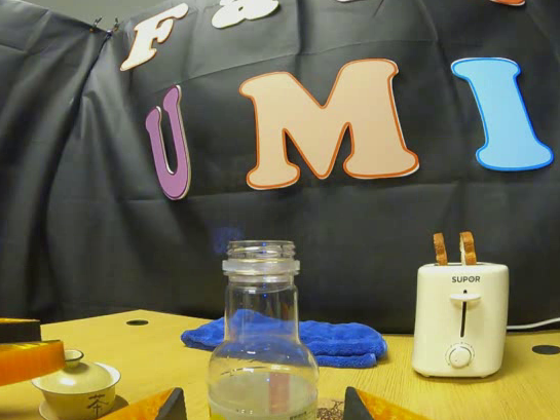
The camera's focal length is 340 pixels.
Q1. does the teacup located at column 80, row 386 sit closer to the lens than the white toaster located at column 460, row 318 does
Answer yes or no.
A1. yes

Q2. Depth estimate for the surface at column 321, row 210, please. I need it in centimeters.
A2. roughly 66.2 centimeters

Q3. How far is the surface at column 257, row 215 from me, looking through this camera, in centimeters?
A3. roughly 72.2 centimeters

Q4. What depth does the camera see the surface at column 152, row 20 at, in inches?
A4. roughly 40.2 inches

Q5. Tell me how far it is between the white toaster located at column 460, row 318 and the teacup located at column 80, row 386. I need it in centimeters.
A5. roughly 41.3 centimeters

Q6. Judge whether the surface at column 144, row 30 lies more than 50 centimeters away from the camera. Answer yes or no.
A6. yes

